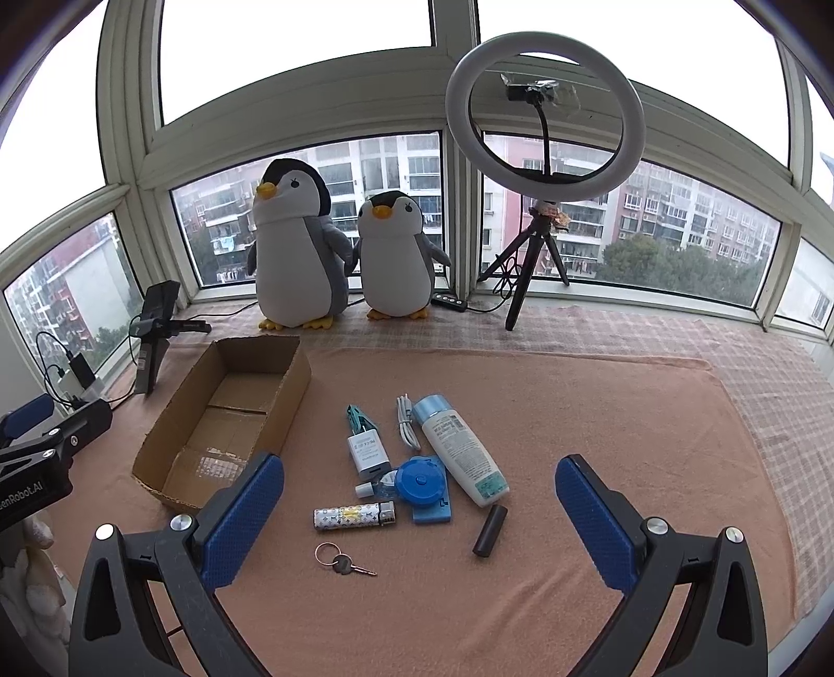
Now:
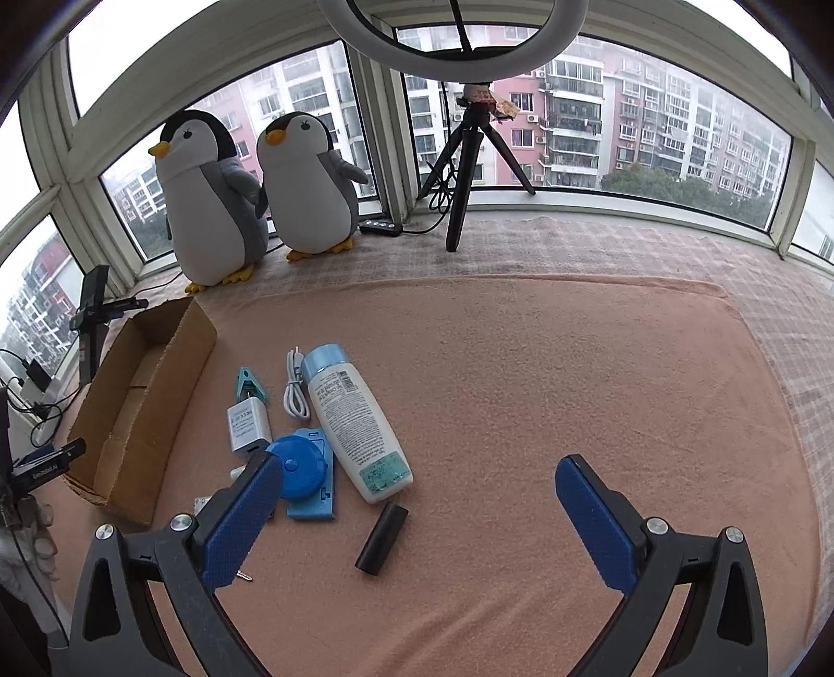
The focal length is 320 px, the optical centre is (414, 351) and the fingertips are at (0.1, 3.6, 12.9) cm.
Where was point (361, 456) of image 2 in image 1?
[475, 474]
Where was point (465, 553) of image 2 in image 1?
[544, 539]
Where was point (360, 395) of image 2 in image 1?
[469, 433]
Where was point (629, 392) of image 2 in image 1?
[639, 438]
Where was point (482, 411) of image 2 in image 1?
[546, 448]
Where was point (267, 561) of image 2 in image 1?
[391, 558]
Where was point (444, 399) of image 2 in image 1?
[519, 440]
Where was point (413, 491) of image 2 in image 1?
[506, 499]
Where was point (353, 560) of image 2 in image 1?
[469, 549]
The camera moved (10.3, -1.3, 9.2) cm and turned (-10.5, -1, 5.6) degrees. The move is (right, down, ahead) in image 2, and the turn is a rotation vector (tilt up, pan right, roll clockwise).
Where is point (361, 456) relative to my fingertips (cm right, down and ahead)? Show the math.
Same point in image 1: (475, 474)
Lens distortion: small
With the camera's turn undone = (475, 474) rotated by (10.5, 1, -5.6) degrees = (486, 404)
Parallax in x = 486 − 361 = 125 px
Pixels from centre = 486 − 414 = 72 px
Depth = (focal length × move right − pixels from centre × move ahead) ÷ parallax = (320 × 10.3 − 72 × 9.2) ÷ 125 = (3296 − 662.4) ÷ 125 = 2633.6 ÷ 125 = 21.1 cm
Right of the camera ≈ -3.7 cm
Down from the camera ≈ 7.3 cm
Offset = (right, down, depth) − fingertips = (-3.7, 7.3, 21.1) − (0.1, 3.6, 12.9) = (-3.8, 3.7, 8.2) cm
Between the fingers? no
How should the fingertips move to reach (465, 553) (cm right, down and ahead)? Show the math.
Same point in image 1: (544, 539)
Lens distortion: too large to triangulate
Depth ≈ 16.3 cm
Right of the camera ≈ 3.1 cm
Down from the camera ≈ 12.2 cm
Offset = (right, down, depth) − fingertips = (3.1, 12.2, 16.3) − (0.1, 3.6, 12.9) = (3.0, 8.6, 3.4) cm
Between the fingers? no
